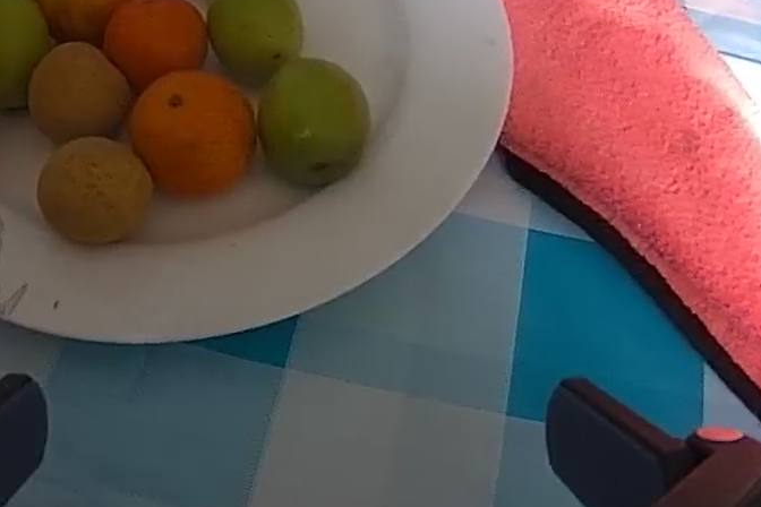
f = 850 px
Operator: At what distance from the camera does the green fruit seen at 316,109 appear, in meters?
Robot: About 0.211 m from the camera.
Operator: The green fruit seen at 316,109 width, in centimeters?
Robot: 2.8 cm wide.
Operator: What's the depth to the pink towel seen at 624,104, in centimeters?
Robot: The camera is 22.3 cm from the pink towel seen at 624,104.
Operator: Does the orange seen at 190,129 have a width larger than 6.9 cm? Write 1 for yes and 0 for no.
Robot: 0
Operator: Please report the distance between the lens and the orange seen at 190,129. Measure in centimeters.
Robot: It's 20.6 cm away.
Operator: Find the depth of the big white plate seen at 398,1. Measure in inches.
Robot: I'd say 10.2 in.
